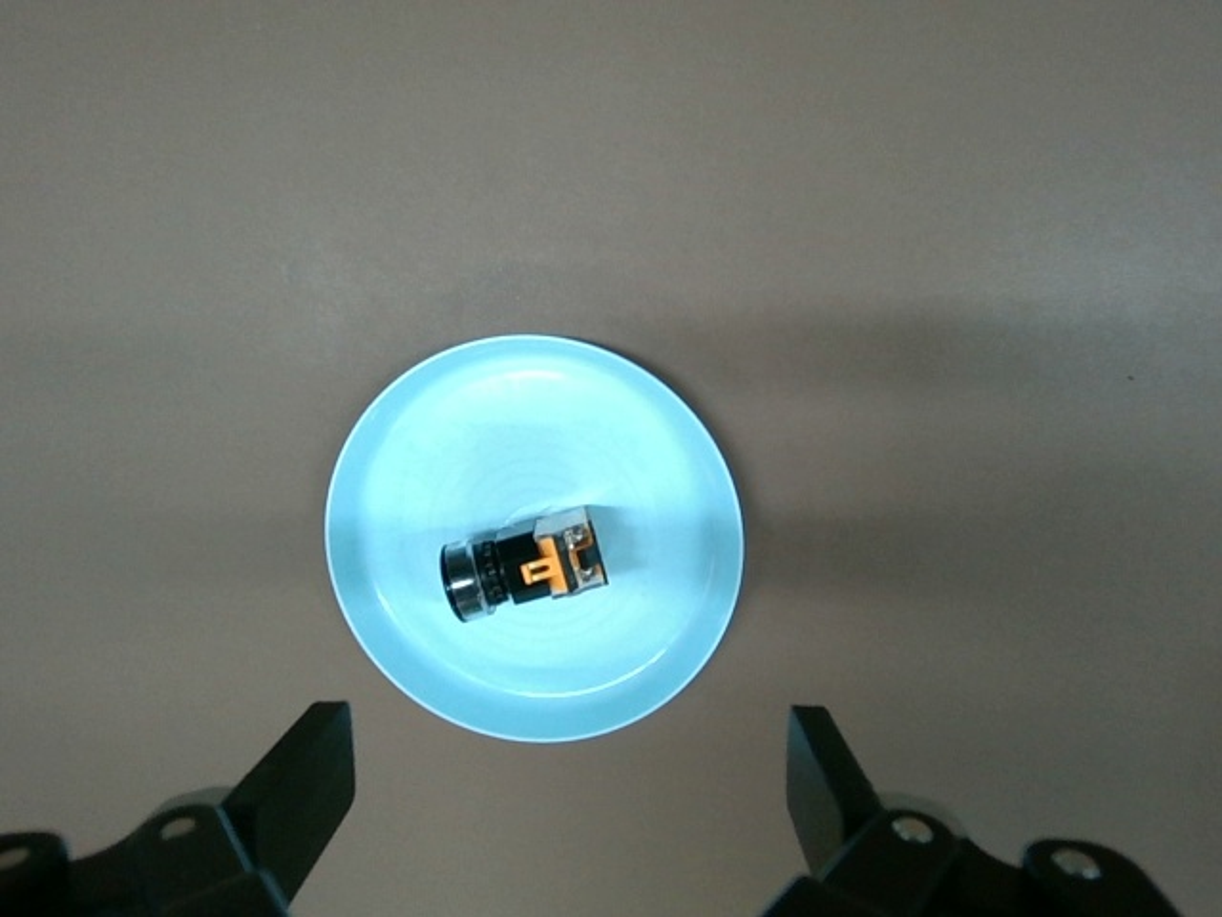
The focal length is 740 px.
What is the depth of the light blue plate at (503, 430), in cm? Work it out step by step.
True size: about 18.4 cm
Edge pixels: (327, 538), (741, 538)
Size in pixels = 741 - 327 = 414 px
Distance = focal length * true size / size in pixels = 740 * 18.4 / 414 = 32.9 cm
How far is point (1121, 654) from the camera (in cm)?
33.1
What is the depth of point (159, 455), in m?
0.347
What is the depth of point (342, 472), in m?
0.326
